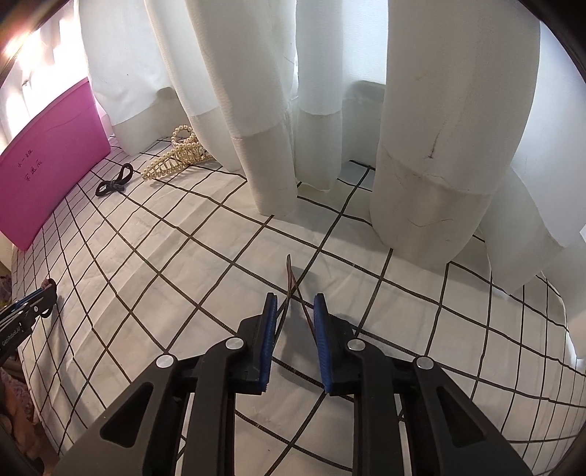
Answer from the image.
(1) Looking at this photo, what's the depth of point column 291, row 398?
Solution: About 10.3 centimeters
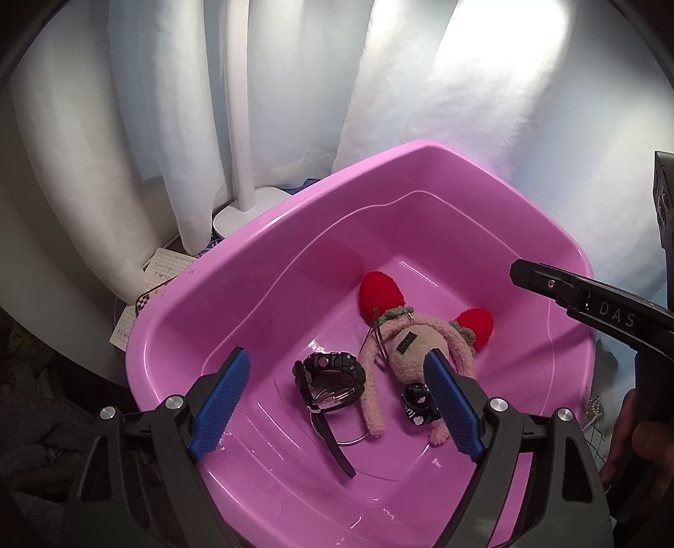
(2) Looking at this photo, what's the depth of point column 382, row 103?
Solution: About 27.8 centimeters
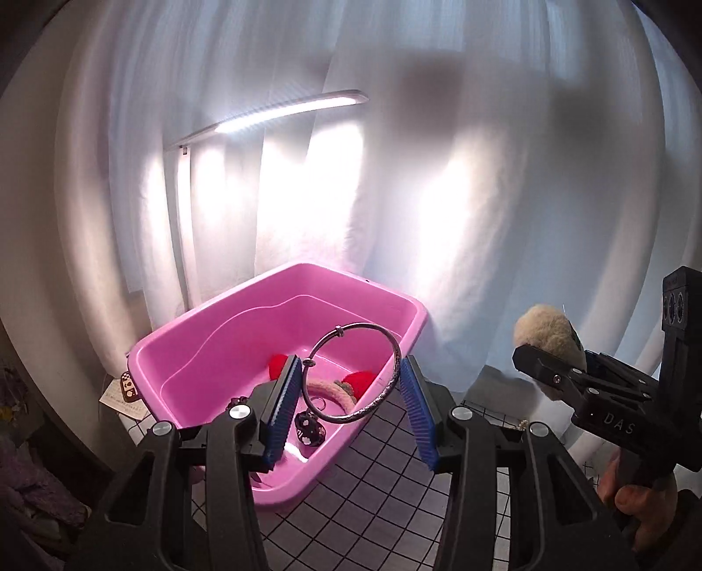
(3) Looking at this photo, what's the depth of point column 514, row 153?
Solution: About 23.8 centimeters
